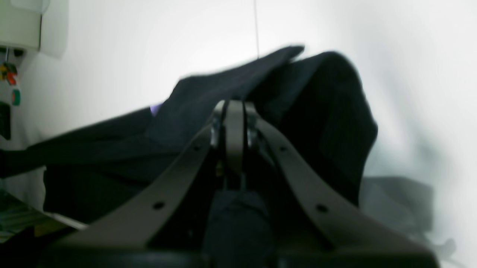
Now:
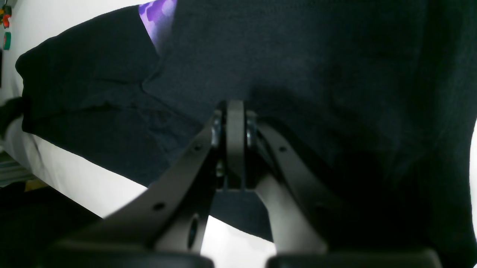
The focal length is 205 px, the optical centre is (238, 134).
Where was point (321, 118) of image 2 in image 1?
hidden
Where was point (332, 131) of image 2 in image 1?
hidden
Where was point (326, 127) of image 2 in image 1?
hidden
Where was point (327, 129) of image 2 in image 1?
hidden
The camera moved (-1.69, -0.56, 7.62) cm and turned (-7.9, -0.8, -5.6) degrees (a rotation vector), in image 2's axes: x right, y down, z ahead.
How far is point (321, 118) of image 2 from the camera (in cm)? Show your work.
In image 1: hidden, so can't triangulate
Depth by eye ≈ 13.4 cm
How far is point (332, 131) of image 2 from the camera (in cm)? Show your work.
In image 1: hidden, so can't triangulate
Depth by eye ≈ 13.1 cm
